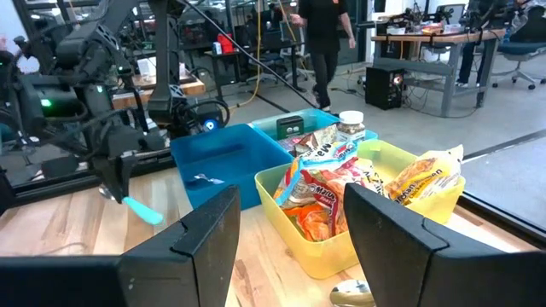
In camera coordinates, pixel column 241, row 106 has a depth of 12.9 ft.
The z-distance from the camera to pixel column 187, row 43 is 13.7 ft.
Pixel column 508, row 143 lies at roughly 7.6 ft from the camera.
